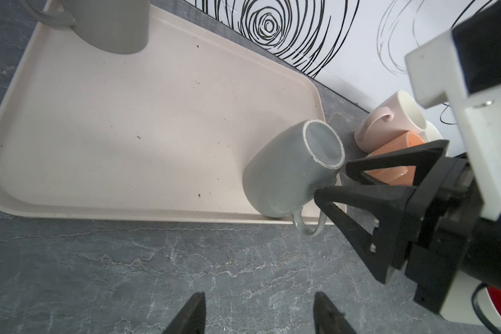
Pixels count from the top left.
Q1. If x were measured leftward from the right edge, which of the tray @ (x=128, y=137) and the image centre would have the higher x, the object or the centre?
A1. the object

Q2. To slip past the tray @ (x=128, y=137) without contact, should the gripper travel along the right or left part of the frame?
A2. right

